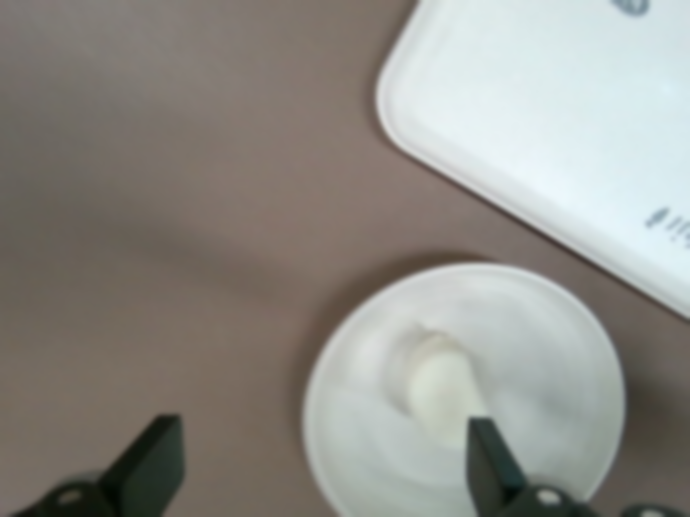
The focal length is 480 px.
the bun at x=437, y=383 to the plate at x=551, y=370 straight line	7.6 centimeters.
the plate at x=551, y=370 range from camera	30.9 centimeters.
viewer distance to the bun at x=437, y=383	30.2 centimeters.
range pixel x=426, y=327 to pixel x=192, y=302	14.7 centimeters.
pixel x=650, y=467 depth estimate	33.0 centimeters.
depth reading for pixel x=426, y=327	30.4 centimeters.
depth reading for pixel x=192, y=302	30.2 centimeters.
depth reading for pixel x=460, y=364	30.2 centimeters.
